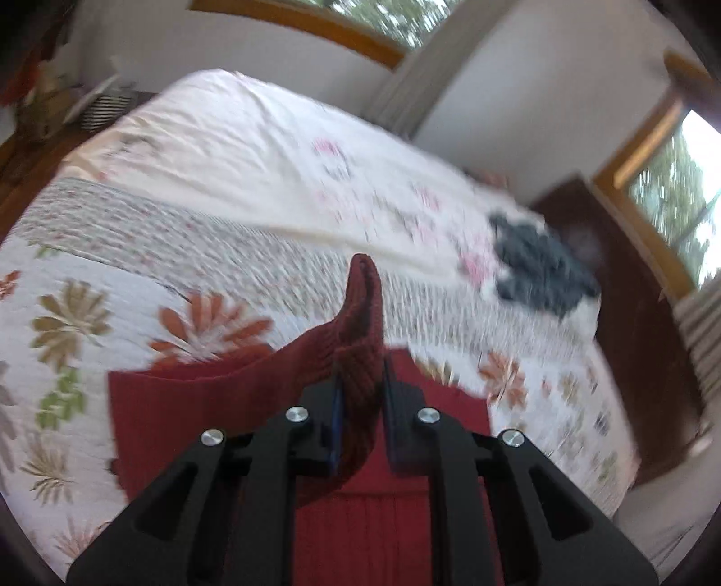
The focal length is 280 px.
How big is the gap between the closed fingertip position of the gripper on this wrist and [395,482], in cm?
27.3

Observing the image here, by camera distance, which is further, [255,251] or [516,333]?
[516,333]

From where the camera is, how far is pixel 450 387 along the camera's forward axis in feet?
1.517

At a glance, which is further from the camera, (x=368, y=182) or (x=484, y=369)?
(x=368, y=182)

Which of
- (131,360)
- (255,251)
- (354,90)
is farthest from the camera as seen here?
(354,90)

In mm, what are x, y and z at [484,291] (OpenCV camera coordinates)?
(336, -14, 722)

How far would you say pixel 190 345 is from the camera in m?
0.289

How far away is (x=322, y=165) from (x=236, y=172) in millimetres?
267

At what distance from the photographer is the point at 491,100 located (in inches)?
51.16

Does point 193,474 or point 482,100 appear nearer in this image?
point 193,474

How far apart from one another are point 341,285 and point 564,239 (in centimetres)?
142.8

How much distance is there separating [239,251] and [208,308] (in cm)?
12.4

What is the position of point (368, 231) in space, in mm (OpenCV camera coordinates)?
(14, -152, 636)

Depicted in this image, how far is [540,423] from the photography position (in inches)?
20.12

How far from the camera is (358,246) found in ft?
1.893

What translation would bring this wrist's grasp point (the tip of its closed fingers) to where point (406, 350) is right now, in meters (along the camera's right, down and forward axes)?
(0.075, 0.056, 0.335)

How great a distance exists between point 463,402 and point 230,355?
39.2 cm

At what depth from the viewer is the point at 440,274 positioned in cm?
67.4

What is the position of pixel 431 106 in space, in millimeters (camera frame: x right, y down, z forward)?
(397, -1095, 1294)

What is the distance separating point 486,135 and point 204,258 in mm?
1870

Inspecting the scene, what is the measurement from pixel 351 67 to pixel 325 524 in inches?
71.25

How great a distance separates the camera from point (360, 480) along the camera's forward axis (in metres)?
0.285

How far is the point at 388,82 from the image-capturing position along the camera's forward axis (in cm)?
119.6

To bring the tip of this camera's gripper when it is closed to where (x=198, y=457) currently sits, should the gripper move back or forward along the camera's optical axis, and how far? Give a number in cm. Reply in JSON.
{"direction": "back", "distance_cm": 7.6}

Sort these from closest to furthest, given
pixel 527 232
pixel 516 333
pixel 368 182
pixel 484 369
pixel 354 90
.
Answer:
pixel 484 369 → pixel 516 333 → pixel 368 182 → pixel 527 232 → pixel 354 90

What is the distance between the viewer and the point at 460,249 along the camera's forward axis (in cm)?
79.9

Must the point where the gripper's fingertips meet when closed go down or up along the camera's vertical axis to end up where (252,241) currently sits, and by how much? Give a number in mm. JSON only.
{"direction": "up", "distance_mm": 129}
